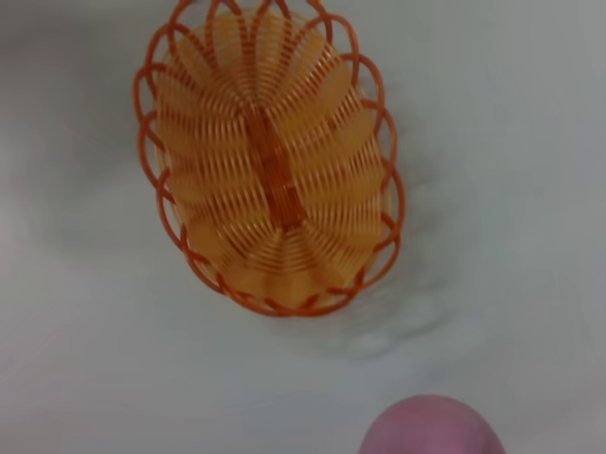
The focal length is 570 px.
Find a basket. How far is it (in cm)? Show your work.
Location: (276, 182)
Edges: (143, 168), (396, 145)
Size in pixels = sqrt((396 - 143)^2 + (168 - 145)^2) = 254 px
Physical size: about 14.0 cm
Distance from the camera = focal length * physical size / size in pixels = 570 * 14.0 / 254 = 31.4 cm
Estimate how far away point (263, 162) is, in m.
0.316
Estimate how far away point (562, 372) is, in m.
0.294
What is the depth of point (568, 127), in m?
0.336
